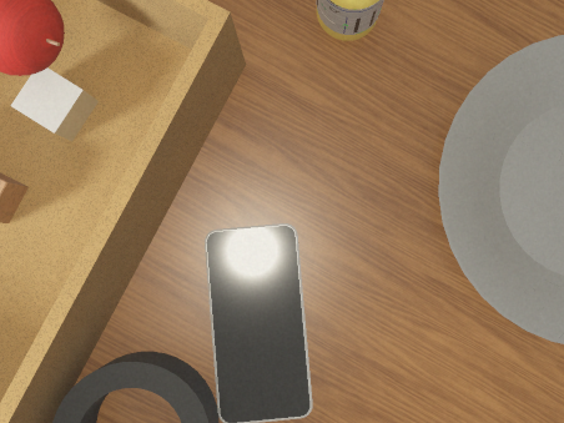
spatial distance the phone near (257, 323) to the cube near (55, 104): 0.222 metres
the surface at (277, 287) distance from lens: 0.522 metres
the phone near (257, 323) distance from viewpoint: 0.521 metres
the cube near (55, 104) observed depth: 0.501 metres
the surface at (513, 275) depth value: 0.514 metres
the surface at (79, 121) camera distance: 0.528 metres
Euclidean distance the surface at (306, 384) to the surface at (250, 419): 0.050 metres
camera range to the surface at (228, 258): 0.524 metres
